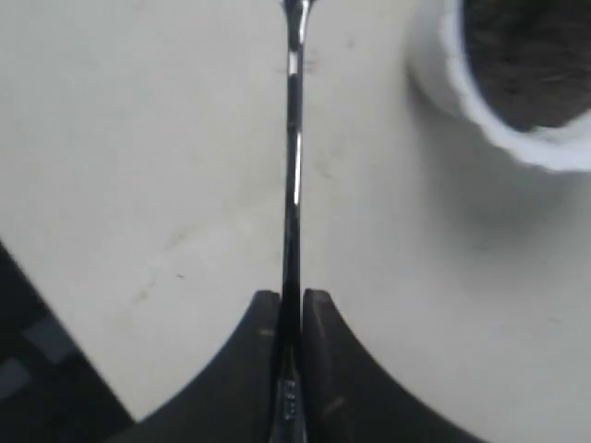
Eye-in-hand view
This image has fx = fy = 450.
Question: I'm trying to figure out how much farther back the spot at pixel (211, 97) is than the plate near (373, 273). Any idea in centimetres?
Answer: Not found.

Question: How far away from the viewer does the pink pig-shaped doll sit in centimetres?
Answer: Pink pig-shaped doll not found.

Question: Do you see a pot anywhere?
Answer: Yes.

